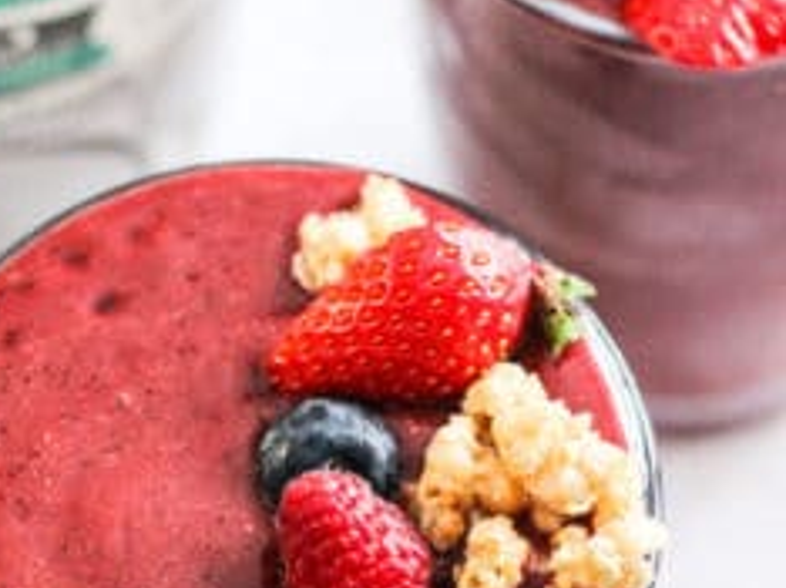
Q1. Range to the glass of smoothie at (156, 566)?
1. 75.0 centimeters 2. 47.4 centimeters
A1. 2.

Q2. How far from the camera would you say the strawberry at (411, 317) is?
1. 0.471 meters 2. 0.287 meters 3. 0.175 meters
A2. 1.

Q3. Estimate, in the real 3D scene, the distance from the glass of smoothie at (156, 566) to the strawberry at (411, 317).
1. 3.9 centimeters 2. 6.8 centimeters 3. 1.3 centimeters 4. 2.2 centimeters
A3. 1.

